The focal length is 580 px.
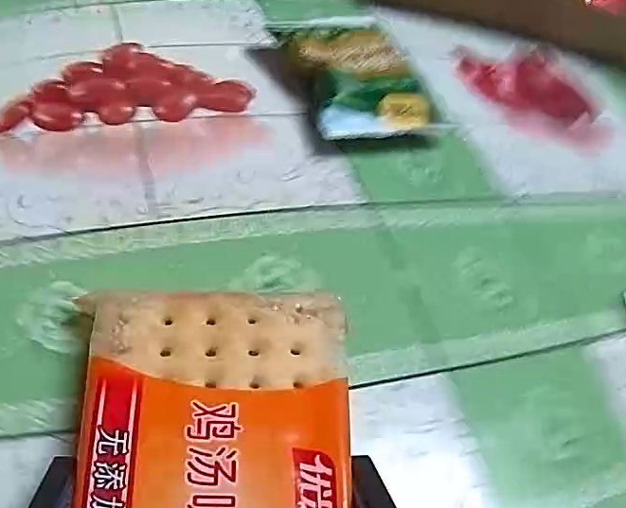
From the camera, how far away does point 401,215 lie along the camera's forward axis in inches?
7.63

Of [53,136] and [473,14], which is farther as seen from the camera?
[473,14]

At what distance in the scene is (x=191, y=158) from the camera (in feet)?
0.62

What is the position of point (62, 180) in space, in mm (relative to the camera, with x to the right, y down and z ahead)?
(-78, -25, 172)

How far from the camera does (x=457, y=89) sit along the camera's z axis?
0.843ft

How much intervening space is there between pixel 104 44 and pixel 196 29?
0.138 ft

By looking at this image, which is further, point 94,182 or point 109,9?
point 109,9

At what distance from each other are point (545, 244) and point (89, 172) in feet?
0.53

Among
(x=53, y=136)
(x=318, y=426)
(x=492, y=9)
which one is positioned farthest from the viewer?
(x=492, y=9)

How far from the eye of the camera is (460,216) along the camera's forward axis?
7.93 inches

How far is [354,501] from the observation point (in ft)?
0.35

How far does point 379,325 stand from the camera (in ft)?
0.54

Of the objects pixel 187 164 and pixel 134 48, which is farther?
pixel 134 48

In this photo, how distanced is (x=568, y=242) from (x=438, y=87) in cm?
9.2

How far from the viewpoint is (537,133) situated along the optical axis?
0.823 feet

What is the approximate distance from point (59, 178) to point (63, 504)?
113mm

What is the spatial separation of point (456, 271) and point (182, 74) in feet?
0.42

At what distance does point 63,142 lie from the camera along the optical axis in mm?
183

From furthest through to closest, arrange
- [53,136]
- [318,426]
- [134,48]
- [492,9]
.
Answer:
[492,9], [134,48], [53,136], [318,426]

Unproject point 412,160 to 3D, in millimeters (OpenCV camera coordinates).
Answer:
(38, -35, 215)

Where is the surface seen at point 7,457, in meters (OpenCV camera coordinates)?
(-0.070, 0.046, 0.115)

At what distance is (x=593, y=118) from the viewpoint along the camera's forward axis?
277mm
